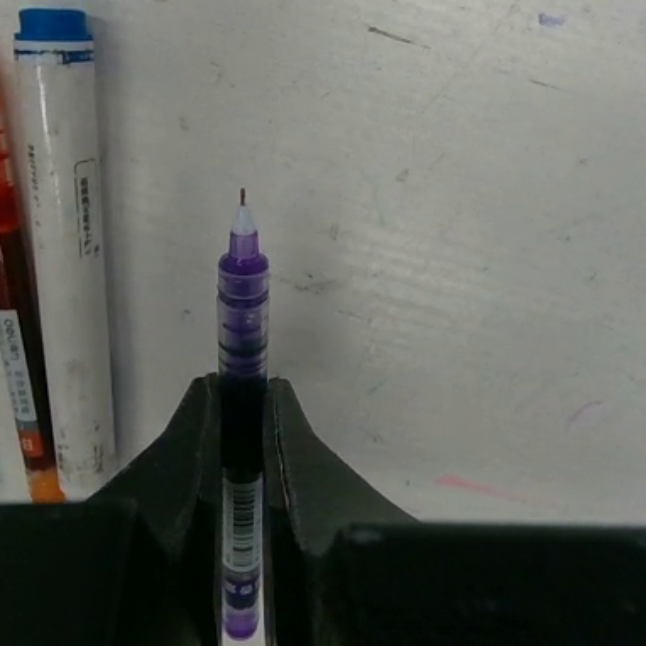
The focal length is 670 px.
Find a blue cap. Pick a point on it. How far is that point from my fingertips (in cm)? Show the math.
Where the fingertips would meet: pixel (242, 364), depth ≈ 14.9 cm
Blue cap: pixel (41, 24), depth ≈ 12.5 cm
Ahead = object depth − fingertip depth = 12.5 − 14.9 = -2.4 cm
Right of the fingertips ≈ -3.8 cm
Down from the fingertips ≈ -6.7 cm
Distance = √(ahead² + right² + down²) = √((-2.4)² + (-3.8)² + (-6.7)²) = 8.1 cm
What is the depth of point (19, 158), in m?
0.145
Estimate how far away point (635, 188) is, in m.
0.148
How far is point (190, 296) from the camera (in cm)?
15.8
